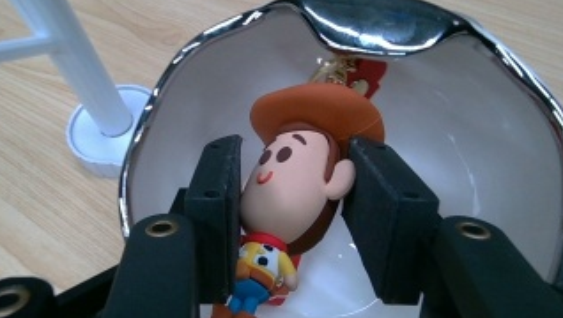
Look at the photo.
**Question:** What distance separates the spot at (163, 126) from the camera?
**Answer:** 13.1 centimeters

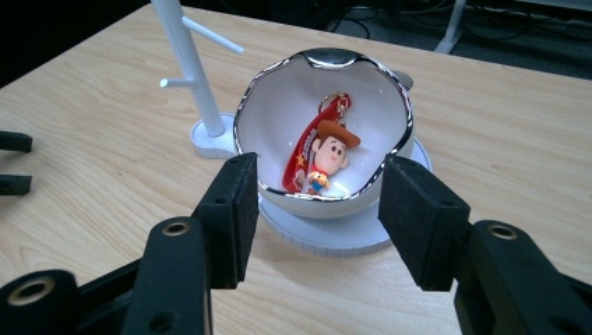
**Question:** What distance separates the spot at (300, 286) from the camera?
**Answer:** 23.7 centimeters

